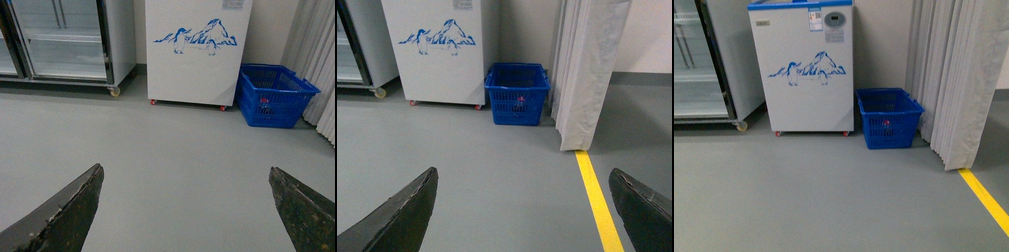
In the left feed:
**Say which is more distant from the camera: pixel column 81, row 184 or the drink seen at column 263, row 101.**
drink seen at column 263, row 101

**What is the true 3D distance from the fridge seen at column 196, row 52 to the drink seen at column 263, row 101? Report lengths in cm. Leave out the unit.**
44.3

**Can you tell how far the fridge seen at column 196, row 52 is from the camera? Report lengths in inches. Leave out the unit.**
45.2

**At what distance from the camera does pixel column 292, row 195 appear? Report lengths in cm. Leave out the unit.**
8.3

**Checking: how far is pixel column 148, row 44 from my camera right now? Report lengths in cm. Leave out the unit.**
113.9

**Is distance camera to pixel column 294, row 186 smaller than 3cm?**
no

